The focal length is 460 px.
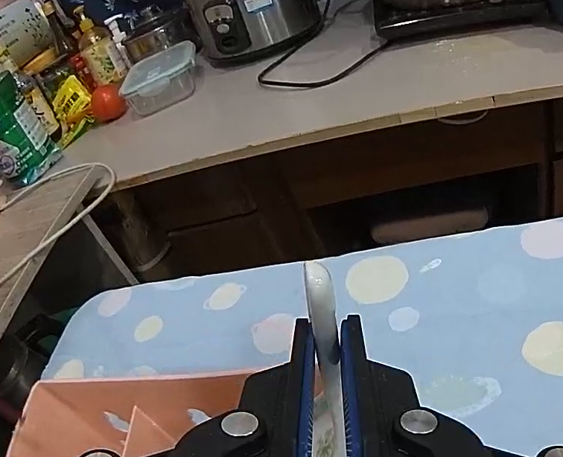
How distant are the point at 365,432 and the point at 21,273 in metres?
0.551

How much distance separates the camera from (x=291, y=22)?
797 millimetres

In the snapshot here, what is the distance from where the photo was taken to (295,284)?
423mm

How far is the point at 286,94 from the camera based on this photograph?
2.201ft

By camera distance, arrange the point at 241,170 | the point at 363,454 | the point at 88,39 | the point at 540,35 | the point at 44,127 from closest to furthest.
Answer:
1. the point at 363,454
2. the point at 540,35
3. the point at 241,170
4. the point at 44,127
5. the point at 88,39

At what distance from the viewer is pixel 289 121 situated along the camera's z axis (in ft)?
1.962

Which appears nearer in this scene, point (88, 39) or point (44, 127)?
point (44, 127)

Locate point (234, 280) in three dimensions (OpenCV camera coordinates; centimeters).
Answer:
(-4.7, 5.2, 45.9)

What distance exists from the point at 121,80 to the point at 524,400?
1018mm

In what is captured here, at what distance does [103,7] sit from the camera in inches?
43.11

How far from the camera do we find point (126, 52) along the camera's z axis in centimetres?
101.2

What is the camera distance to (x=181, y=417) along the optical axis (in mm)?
224

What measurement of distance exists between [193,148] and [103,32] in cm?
55.5

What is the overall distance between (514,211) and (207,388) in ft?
3.098

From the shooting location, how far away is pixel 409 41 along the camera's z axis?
682 mm

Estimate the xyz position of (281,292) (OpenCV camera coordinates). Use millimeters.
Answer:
(0, 58, 422)

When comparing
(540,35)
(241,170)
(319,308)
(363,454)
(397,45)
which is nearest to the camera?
(363,454)

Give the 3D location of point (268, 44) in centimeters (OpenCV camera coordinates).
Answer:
(-2.9, -33.7, 80.2)

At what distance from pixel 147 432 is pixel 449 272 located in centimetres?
26.5

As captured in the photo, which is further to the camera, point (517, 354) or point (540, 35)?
point (540, 35)

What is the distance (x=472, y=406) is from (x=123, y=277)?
0.648m

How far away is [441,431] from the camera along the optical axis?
0.067 metres

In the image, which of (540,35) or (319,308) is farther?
(540,35)
